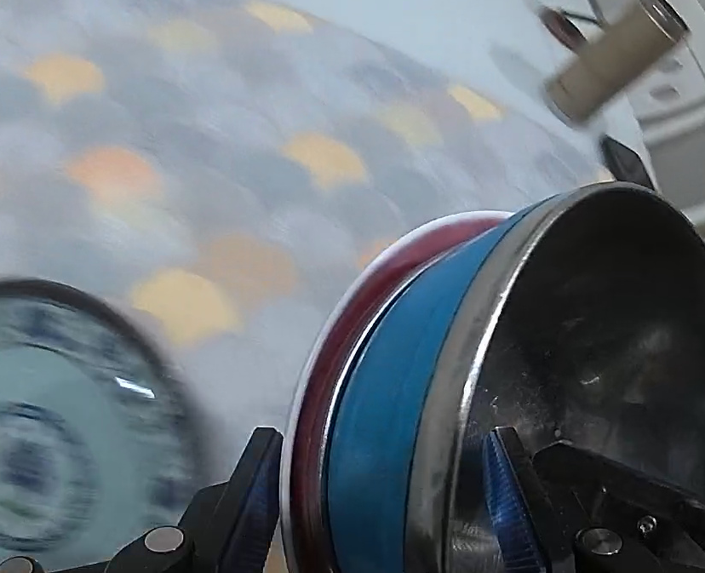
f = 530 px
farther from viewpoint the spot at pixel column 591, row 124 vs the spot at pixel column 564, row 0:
The spot at pixel column 564, row 0
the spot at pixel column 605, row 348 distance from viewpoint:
0.150 meters
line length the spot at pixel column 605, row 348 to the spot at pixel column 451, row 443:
0.099 meters
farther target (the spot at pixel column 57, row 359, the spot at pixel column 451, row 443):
The spot at pixel column 57, row 359
